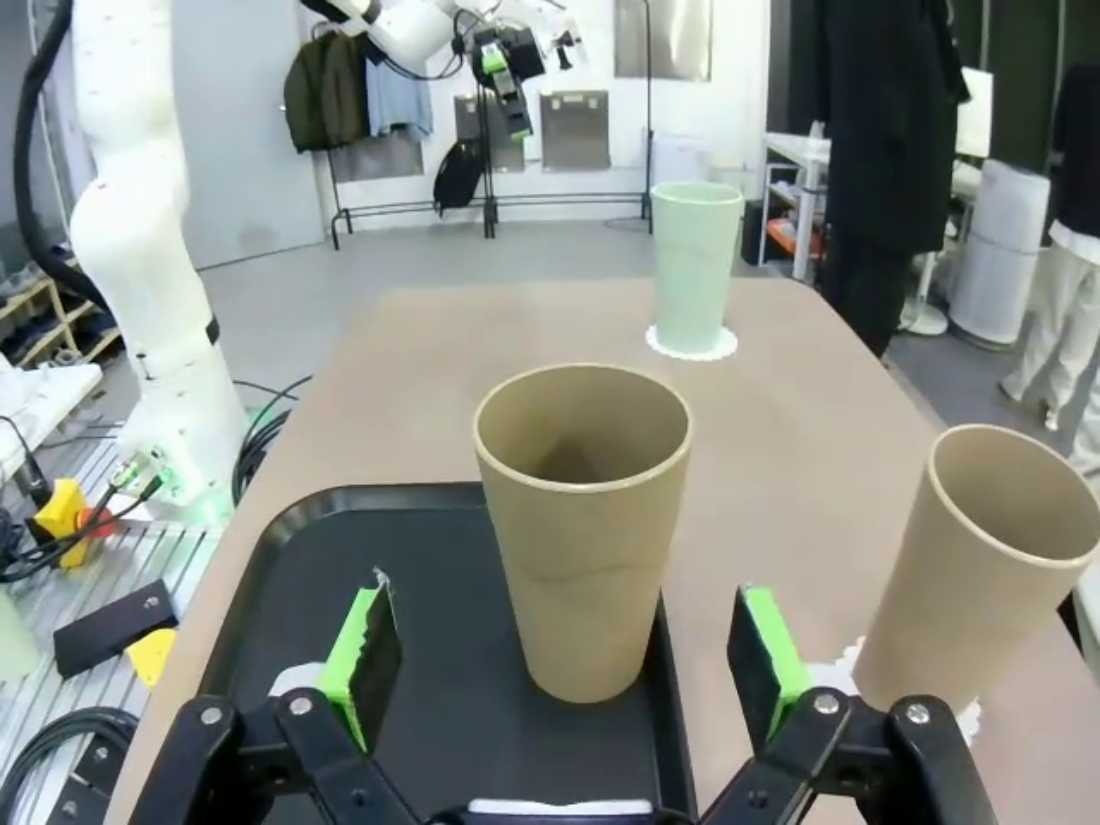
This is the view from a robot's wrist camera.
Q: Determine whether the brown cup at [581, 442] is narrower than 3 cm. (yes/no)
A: no
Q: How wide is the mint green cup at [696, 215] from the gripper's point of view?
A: roughly 7.1 cm
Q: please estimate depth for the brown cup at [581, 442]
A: roughly 28.8 cm
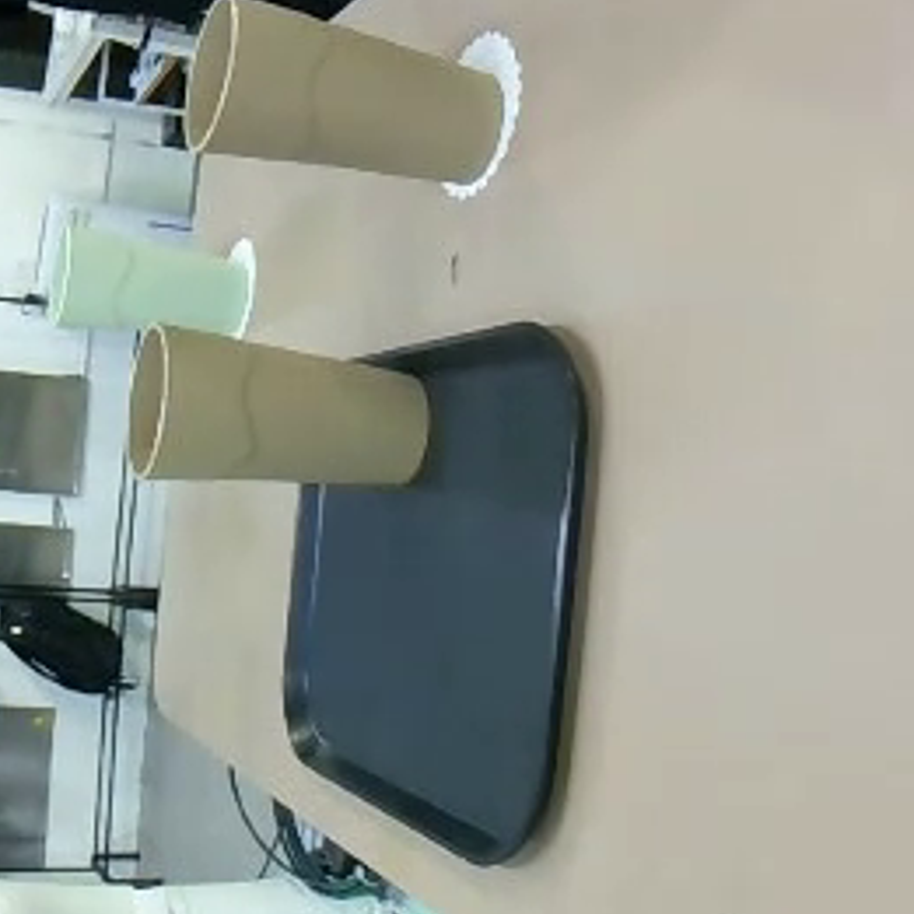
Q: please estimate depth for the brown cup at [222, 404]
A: roughly 65.0 cm
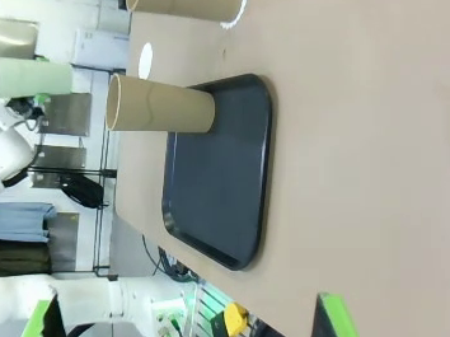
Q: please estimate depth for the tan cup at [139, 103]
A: roughly 64.8 cm
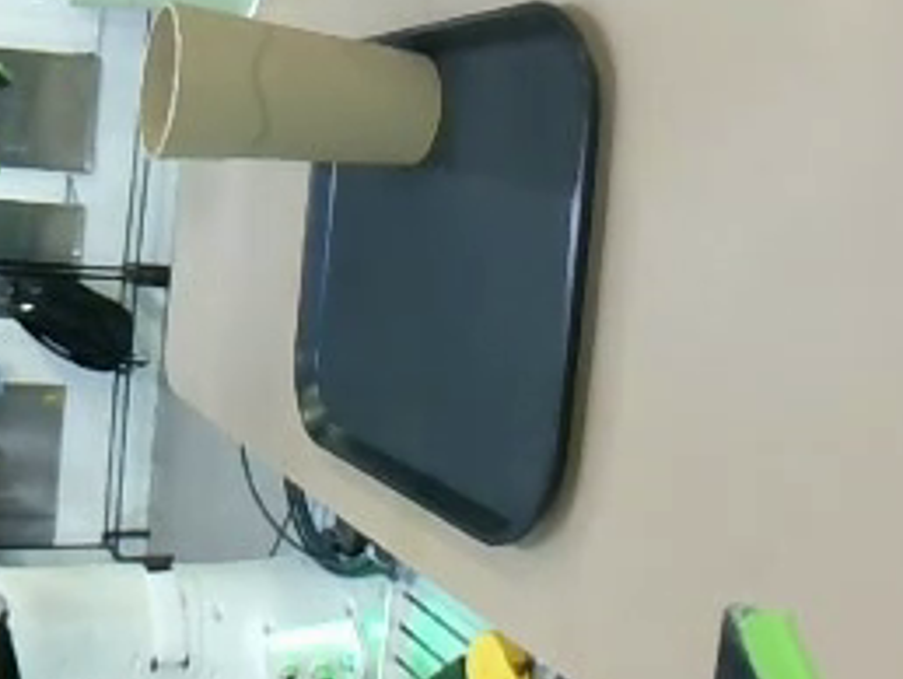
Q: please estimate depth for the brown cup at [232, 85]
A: roughly 64.8 cm
